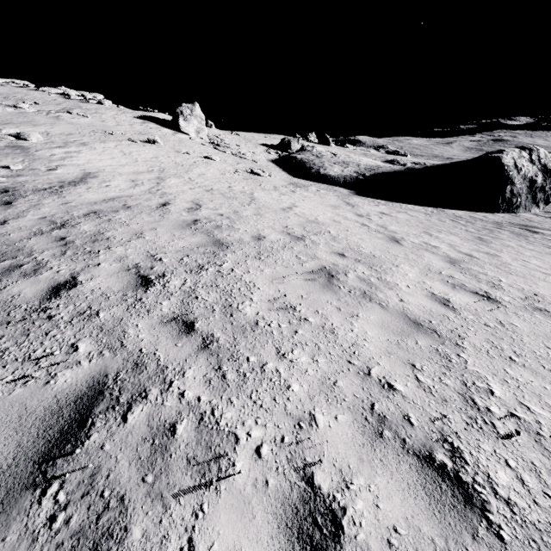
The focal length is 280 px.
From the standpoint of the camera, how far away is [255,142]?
124 ft

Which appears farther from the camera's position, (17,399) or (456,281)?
(456,281)

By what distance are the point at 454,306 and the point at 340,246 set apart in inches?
118

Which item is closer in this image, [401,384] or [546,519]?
[546,519]

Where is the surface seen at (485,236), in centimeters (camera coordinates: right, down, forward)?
(872, -162, 1141)

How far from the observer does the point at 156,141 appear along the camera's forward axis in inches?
813

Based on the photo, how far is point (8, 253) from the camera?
15.7ft

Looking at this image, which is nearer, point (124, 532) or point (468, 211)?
point (124, 532)

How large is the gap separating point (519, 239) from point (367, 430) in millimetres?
13632

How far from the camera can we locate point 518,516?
5.99 ft

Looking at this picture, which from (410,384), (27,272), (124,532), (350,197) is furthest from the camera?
(350,197)

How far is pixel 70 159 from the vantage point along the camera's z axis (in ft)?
43.7

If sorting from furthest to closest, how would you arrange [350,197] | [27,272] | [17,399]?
[350,197] > [27,272] > [17,399]

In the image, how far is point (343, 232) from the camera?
27.0 ft

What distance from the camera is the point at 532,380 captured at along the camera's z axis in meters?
3.07

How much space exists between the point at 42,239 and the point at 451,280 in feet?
27.0

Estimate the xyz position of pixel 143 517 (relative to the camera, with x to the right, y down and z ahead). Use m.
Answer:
(-0.80, 1.48, 1.68)

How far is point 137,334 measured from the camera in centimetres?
311

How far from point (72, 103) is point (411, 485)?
126 ft

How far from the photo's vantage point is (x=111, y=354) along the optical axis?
2.82m

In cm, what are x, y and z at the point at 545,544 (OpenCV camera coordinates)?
(166, 166, 170)

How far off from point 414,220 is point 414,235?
4.18 m

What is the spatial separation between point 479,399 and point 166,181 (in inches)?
531
